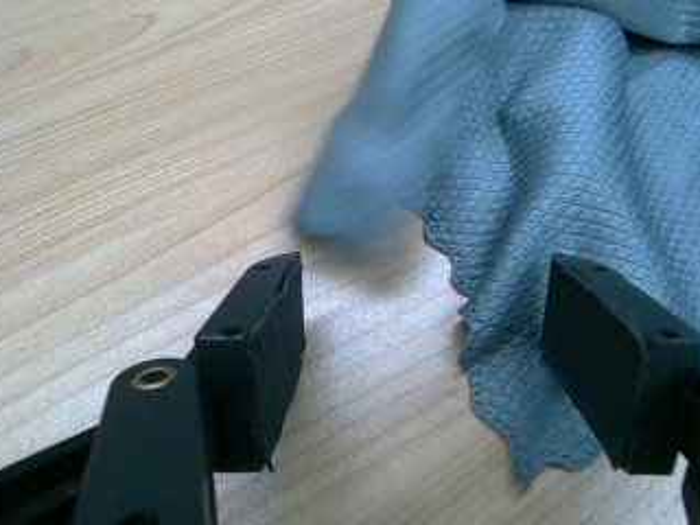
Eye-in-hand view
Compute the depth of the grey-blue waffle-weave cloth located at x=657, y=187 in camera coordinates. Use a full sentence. The depth at the grey-blue waffle-weave cloth located at x=657, y=187 is 12.6 centimetres.
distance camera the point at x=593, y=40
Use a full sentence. Along the camera's viewing axis, the point at x=593, y=40 is 13.8 centimetres out.
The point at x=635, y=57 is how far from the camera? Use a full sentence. From the viewpoint of this photo, the point at x=635, y=57 is 15.1 centimetres away.
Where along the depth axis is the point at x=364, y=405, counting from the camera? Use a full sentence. The z-distance from the camera to the point at x=364, y=405 is 10.1 centimetres.
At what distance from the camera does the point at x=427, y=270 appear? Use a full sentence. Relative to the camera, the point at x=427, y=270 sits at a depth of 11.7 centimetres.
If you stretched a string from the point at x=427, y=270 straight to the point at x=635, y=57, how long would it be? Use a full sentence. Measured point to point, the point at x=427, y=270 and the point at x=635, y=57 are 10.8 centimetres apart.
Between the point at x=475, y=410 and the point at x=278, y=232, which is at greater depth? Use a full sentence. Of the point at x=475, y=410 and the point at x=278, y=232, the more distant from the viewpoint is the point at x=278, y=232.
